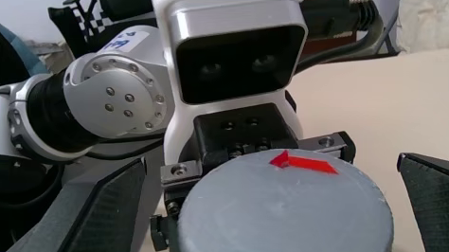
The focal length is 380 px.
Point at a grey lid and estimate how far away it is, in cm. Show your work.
Pixel: (287, 246)
Opposite edges: (180, 242), (392, 235)
Size in pixels = sqrt((392 - 180)**2 + (242 - 235)**2) = 212 px
Physical size ~ 4.3 cm
Distance = focal length * physical size / size in pixels = 380 * 4.3 / 212 = 7.7 cm
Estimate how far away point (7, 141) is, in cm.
26.2
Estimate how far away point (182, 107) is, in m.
0.151
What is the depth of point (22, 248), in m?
0.060
